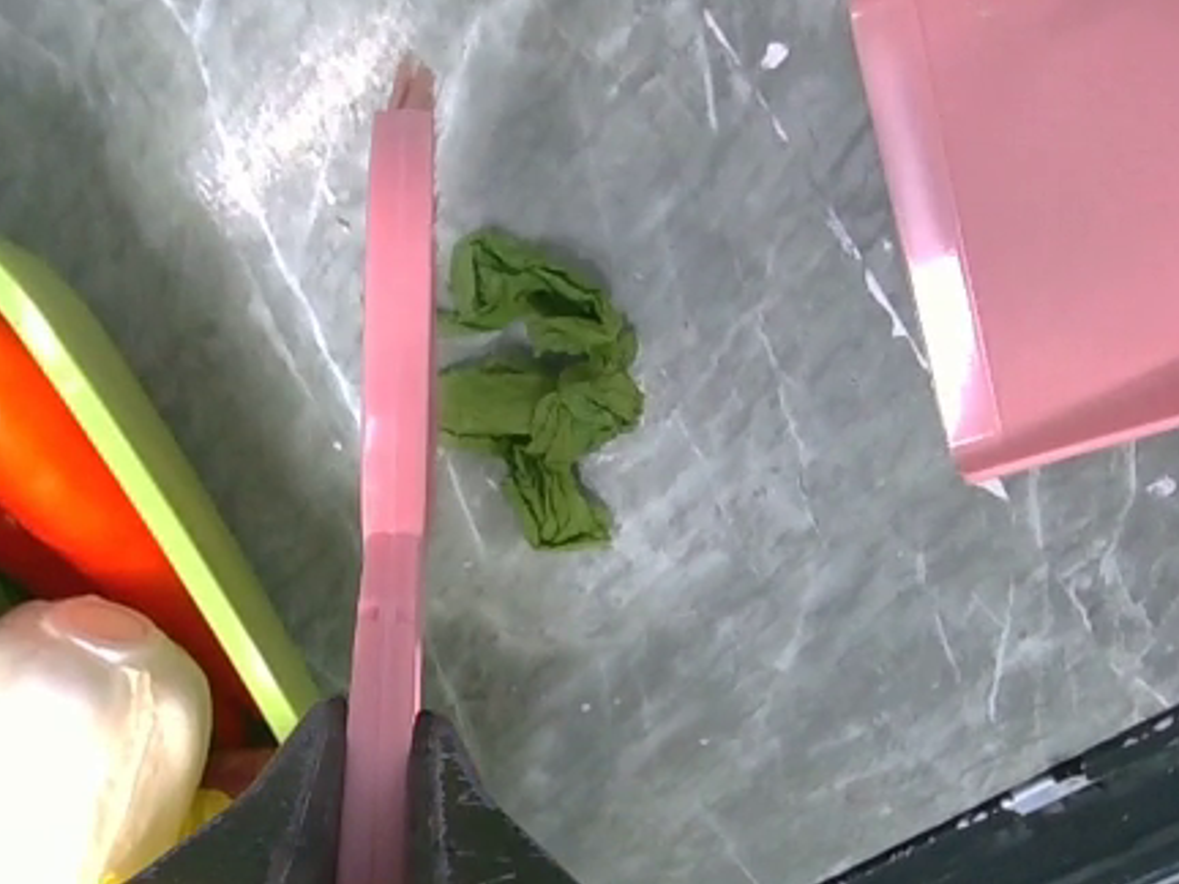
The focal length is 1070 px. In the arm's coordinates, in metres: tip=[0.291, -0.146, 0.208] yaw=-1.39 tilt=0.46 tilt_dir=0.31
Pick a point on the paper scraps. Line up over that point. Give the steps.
Paper scraps: pixel (533, 391)
Where the gripper would land: (456, 411)
Gap right in the image ≈ 0.021 m
Gap up in the image ≈ 0.006 m
Image right, in the arm's axes = (cos(yaw), sin(yaw)) = (cos(-1.39), sin(-1.39)) = (0.180, -0.984)
Image up, in the arm's axes = (-sin(yaw), cos(yaw)) = (0.984, 0.180)
Move = gap right × image right + gap up × image up = 0.021 × (0.180, -0.984) + 0.006 × (0.984, 0.180) = (0.010, -0.020) m
Target = tip + move = (0.291, -0.146) + (0.010, -0.020) = (0.301, -0.166) m
Distance to move = √(0.010² + (-0.020)²) = 0.022 m
Lined up before the move (within 0.02 m)? 0.022 ≥ 0.02, so no
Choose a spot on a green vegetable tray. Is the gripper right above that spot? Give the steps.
Green vegetable tray: pixel (148, 462)
Where the gripper would land: (456, 411)
Gap right in the image ≈ -0.076 m
Gap up in the image ≈ -0.003 m
Image right, in the arm's axes = (cos(yaw), sin(yaw)) = (cos(-1.39), sin(-1.39)) = (0.180, -0.984)
Image up, in the arm's axes = (-sin(yaw), cos(yaw)) = (0.984, 0.180)
Move = gap right × image right + gap up × image up = -0.076 × (0.180, -0.984) + (-0.003) × (0.984, 0.180) = (-0.017, 0.074) m
Target = tip + move = (0.291, -0.146) + (-0.017, 0.074) = (0.274, -0.072) m
Distance to move = √((-0.017)² + 0.074²) = 0.076 m
Lined up (within 0.02 m)? 0.076 ≥ 0.02, so no
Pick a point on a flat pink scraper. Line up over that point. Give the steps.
Flat pink scraper: pixel (386, 435)
Where the gripper would land: (456, 411)
Gap right in the image ≈ -0.003 m
Gap up in the image ≈ 0.036 m (measured parallel to the ground, though from here the point appears below the landing spot)
Image right, in the arm's axes = (cos(yaw), sin(yaw)) = (cos(-1.39), sin(-1.39)) = (0.180, -0.984)
Image up, in the arm's axes = (-sin(yaw), cos(yaw)) = (0.984, 0.180)
Move = gap right × image right + gap up × image up = -0.003 × (0.180, -0.984) + 0.036 × (0.984, 0.180) = (0.035, 0.009) m
Target = tip + move = (0.291, -0.146) + (0.035, 0.009) = (0.326, -0.137) m
Distance to move = √(0.035² + 0.009²) = 0.036 m
Lined up before the move (within 0.02 m)? 0.036 ≥ 0.02, so no
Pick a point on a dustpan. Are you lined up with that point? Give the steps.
Dustpan: pixel (1090, 186)
Where the gripper would land: (456, 411)
Gap right in the image ≈ 0.170 m
Gap up in the image ≈ 0.062 m
Image right, in the arm's axes = (cos(yaw), sin(yaw)) = (cos(-1.39), sin(-1.39)) = (0.180, -0.984)
Image up, in the arm's axes = (-sin(yaw), cos(yaw)) = (0.984, 0.180)
Move = gap right × image right + gap up × image up = 0.170 × (0.180, -0.984) + 0.062 × (0.984, 0.180) = (0.092, -0.156) m
Target = tip + move = (0.291, -0.146) + (0.092, -0.156) = (0.383, -0.302) m
Distance to move = √(0.092² + (-0.156)²) = 0.181 m
Lined up (within 0.02 m)? 0.181 ≥ 0.02, so no
